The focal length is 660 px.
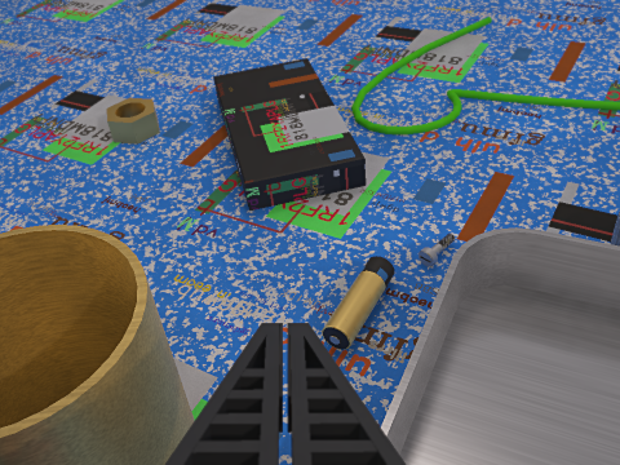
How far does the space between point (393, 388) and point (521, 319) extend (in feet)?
0.22

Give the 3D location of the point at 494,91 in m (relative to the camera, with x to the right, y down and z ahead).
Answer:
(0.127, -0.097, 0.458)

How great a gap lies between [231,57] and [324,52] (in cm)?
7.6

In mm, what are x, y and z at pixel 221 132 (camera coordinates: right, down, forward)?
(-60, -68, 447)

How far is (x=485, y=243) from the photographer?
0.29 meters

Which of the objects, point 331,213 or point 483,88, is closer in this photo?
point 331,213

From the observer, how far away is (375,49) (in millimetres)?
524

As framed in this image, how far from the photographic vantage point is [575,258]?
11.39 inches

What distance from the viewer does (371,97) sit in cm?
46.6

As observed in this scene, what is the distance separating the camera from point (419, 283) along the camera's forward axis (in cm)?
32.3

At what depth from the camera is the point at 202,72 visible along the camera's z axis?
51.9 cm

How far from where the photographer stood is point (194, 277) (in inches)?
13.35

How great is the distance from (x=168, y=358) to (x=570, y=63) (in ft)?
1.27

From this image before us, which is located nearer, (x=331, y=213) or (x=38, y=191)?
(x=331, y=213)

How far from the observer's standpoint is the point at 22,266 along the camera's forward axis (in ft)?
0.76

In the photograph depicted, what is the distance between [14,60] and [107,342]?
0.41 m

